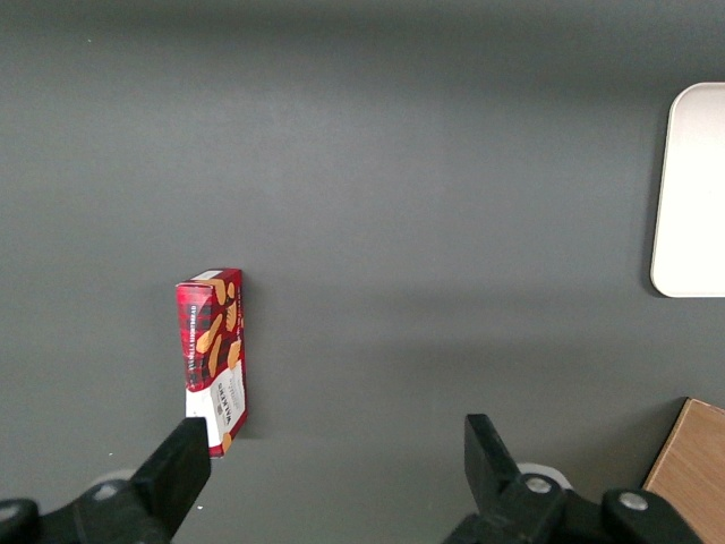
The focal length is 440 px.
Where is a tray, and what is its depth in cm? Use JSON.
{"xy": [689, 193], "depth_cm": 53.7}
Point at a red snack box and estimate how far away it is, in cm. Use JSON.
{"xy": [214, 357], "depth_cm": 47.9}
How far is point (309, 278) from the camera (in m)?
0.547
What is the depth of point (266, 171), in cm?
52.5
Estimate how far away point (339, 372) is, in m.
0.567
